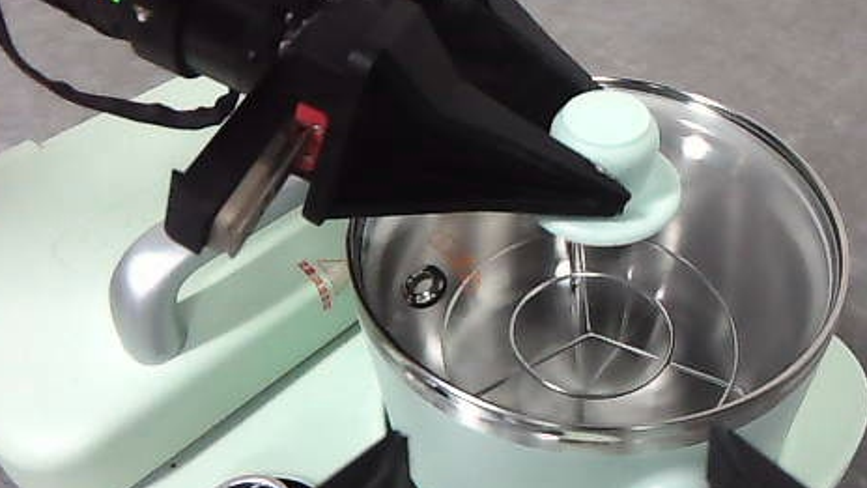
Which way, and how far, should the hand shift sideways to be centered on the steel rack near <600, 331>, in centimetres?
Measured left/right from the fingertips, the steel rack near <600, 331> sits 1.5 centimetres to the right.
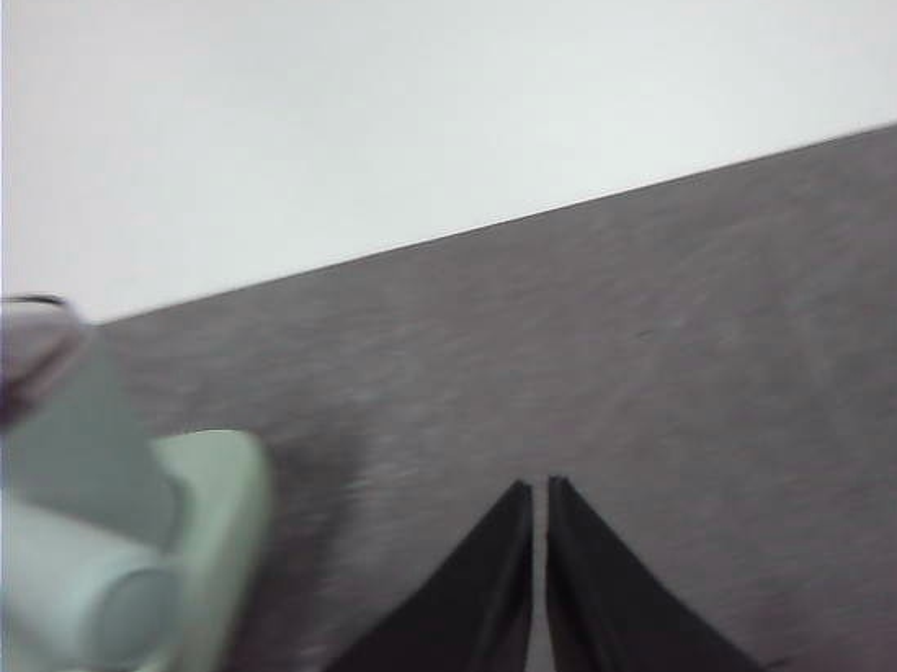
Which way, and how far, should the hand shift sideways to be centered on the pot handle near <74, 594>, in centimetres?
Measured left/right from the fingertips, the pot handle near <74, 594> sits 11.3 centimetres to the left.
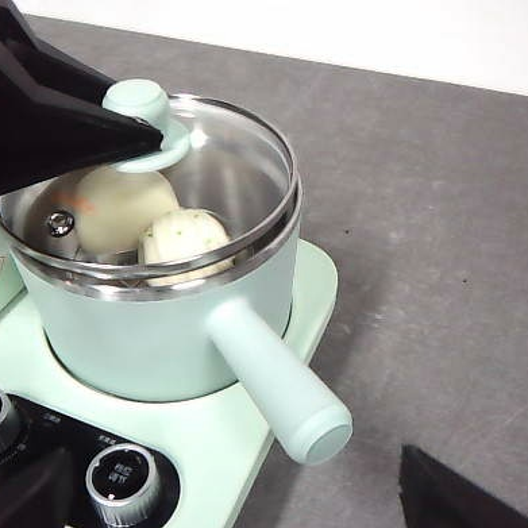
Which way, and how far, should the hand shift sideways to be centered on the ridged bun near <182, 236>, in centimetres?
Measured left/right from the fingertips, the ridged bun near <182, 236> sits 2.8 centimetres to the left.
